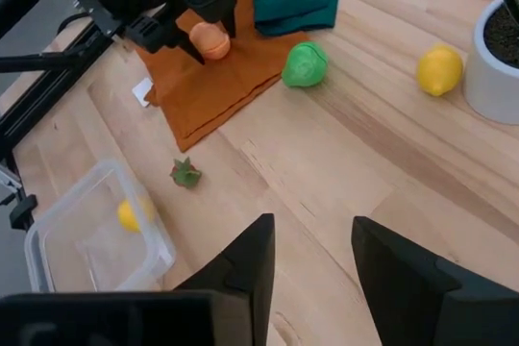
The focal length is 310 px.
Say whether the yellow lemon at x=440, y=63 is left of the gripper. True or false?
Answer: false
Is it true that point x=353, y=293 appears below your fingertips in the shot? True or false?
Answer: true
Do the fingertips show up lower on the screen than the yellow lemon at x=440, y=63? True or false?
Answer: true
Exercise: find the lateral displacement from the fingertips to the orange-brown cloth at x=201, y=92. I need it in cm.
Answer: left: 12.5cm
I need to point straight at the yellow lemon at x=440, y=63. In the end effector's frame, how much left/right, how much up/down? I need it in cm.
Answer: right: 14.7cm, then up: 5.2cm
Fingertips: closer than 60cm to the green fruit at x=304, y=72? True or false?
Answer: true
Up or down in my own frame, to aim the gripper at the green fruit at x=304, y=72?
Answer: up
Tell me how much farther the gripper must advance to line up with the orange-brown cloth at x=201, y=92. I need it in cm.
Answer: about 37.7cm
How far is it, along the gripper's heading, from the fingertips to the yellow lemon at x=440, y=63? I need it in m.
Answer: about 0.226m
